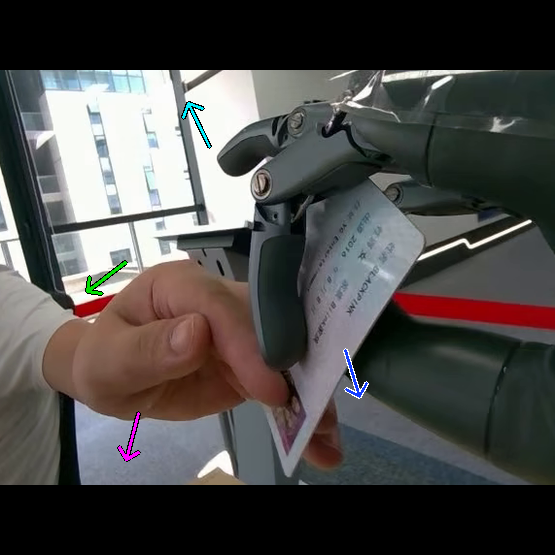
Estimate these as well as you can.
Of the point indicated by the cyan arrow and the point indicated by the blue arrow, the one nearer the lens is the point indicated by the blue arrow.
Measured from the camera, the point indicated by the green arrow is 3.60 metres away.
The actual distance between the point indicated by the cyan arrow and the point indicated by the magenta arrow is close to 2.97 metres.
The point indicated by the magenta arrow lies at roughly 2.11 metres from the camera.
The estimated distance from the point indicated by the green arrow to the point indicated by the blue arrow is 2.52 metres.
